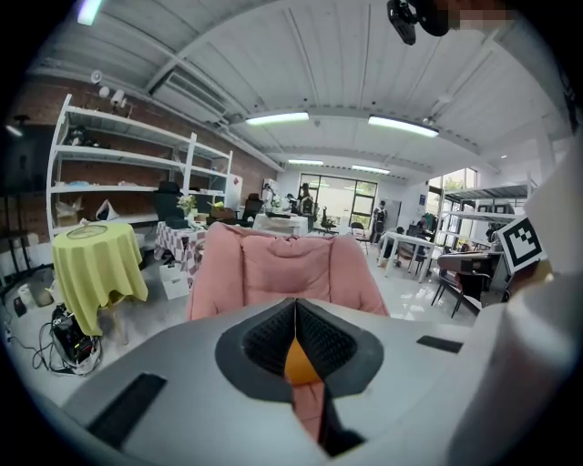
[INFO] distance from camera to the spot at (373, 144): 9.7ft
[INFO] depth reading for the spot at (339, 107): 6.2ft
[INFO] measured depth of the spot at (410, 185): 13.4ft
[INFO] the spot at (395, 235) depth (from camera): 7.2ft
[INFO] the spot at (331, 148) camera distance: 12.4ft
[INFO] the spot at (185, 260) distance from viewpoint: 3.1ft
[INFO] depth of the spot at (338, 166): 14.4ft
